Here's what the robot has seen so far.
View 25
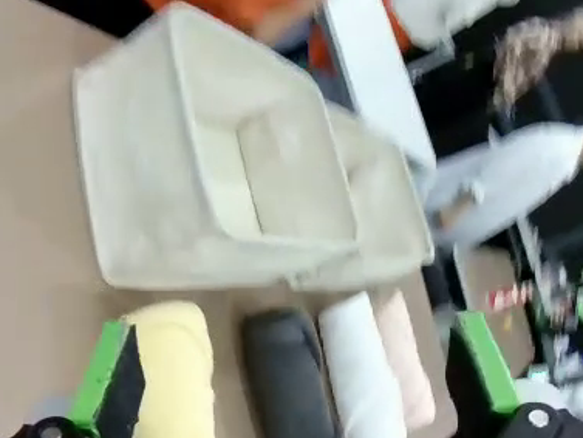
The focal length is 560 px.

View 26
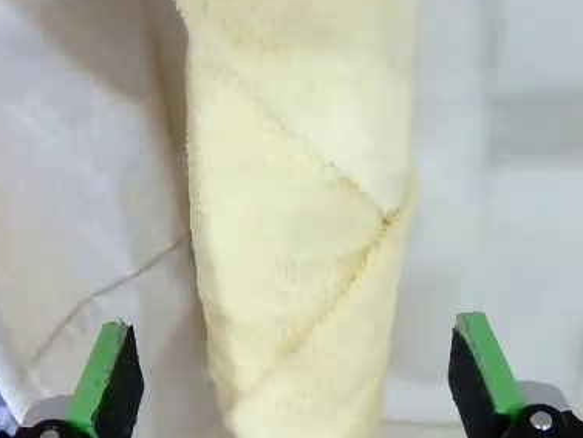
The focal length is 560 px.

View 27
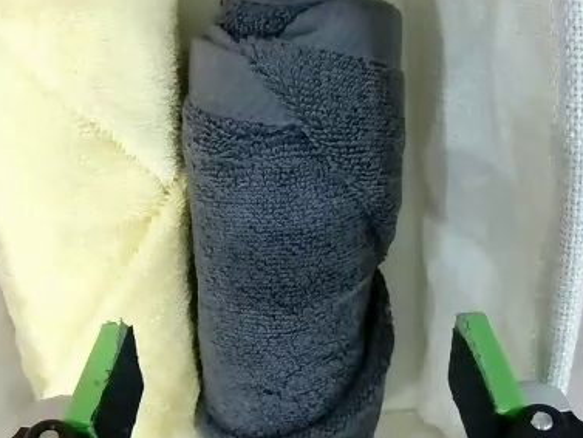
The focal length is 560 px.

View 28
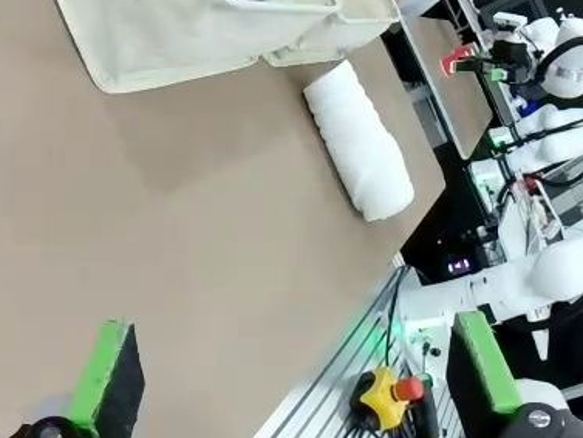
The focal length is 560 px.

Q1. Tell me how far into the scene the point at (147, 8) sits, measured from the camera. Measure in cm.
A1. Estimated at 39.5 centimetres.

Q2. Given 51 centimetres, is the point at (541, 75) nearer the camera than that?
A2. No

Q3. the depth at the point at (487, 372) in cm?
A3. Roughly 11.2 centimetres from the viewpoint.

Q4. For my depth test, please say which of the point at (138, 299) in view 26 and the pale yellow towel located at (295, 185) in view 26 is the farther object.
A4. The point at (138, 299) in view 26, I'd say.

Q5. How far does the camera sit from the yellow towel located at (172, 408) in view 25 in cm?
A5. Its depth is about 41.5 centimetres.

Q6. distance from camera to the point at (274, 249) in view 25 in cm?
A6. The depth is 50.6 centimetres.

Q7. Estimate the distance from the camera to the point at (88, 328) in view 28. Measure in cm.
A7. I'd estimate 35.8 centimetres.

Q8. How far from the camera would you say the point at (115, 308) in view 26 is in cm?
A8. I'd say 20.5 centimetres.

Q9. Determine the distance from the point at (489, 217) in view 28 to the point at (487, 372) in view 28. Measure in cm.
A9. I get 209.7 centimetres.

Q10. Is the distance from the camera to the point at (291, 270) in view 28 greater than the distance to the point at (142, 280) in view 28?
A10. Yes

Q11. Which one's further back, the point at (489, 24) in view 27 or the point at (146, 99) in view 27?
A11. The point at (146, 99) in view 27 is deeper.

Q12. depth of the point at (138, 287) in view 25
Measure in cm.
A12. I'd say 50.7 centimetres.

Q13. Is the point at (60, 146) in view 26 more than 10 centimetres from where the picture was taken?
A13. Yes

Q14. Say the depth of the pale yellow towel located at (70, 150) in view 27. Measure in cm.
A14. Estimated at 16.7 centimetres.

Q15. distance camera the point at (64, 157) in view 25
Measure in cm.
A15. Somewhere near 47.9 centimetres.

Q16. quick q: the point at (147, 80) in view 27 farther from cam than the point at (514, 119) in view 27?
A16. Yes

